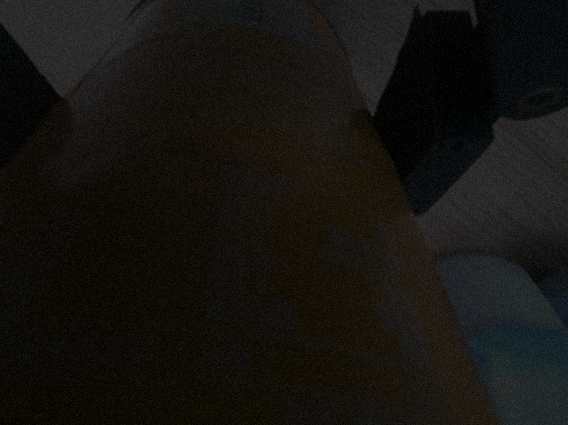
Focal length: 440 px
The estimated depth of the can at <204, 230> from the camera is 0.041 meters.
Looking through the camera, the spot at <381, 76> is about 0.164 meters away.
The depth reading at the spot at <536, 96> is 0.066 meters.
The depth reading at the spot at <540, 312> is 0.189 meters.
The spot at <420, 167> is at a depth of 0.076 meters.
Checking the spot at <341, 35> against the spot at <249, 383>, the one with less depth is the spot at <249, 383>.
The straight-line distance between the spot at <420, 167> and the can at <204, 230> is 0.048 meters.
